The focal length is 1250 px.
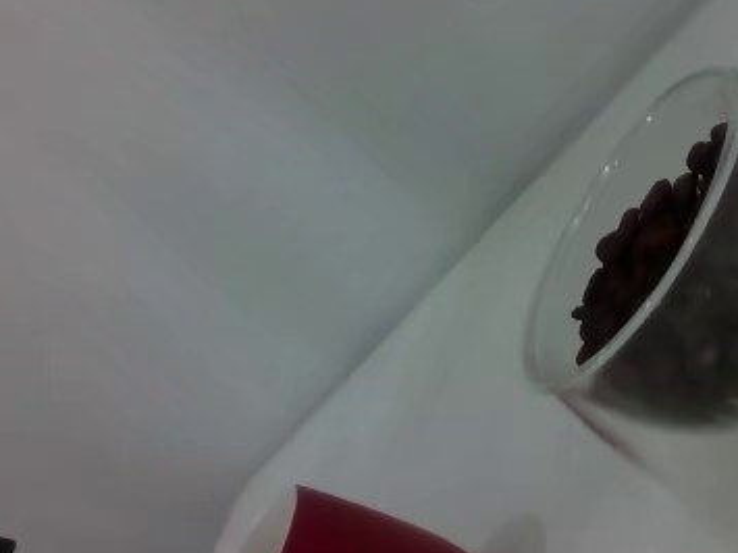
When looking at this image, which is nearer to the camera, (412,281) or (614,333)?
(614,333)

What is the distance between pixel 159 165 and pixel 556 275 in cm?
48.0

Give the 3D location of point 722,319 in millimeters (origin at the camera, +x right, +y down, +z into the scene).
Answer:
(77, 9, 270)

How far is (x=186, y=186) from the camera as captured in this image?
30.84 inches

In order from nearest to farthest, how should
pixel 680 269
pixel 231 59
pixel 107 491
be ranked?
pixel 680 269 → pixel 231 59 → pixel 107 491

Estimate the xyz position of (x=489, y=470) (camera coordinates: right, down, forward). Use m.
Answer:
(0.050, 0.082, 0.526)

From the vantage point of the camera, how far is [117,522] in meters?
1.09

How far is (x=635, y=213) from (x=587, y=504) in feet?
0.45

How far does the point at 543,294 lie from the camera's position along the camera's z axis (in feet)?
1.09

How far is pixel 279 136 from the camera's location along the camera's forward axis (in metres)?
0.73

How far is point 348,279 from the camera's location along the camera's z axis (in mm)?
806

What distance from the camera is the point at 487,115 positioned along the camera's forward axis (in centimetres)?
68.1

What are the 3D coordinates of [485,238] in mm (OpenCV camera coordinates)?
(67, -22, 728)

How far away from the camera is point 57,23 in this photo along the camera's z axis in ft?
2.35

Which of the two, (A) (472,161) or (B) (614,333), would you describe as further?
(A) (472,161)

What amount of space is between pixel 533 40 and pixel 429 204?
136 millimetres

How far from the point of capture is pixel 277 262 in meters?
0.81

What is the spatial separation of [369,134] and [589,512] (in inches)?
13.64

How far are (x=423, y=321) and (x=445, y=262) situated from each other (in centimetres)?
3.9

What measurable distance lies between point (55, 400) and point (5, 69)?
12.41 inches

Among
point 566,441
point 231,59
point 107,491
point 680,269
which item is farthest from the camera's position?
point 107,491

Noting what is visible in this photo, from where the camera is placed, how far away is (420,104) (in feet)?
2.26

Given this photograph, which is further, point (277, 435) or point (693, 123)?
point (277, 435)
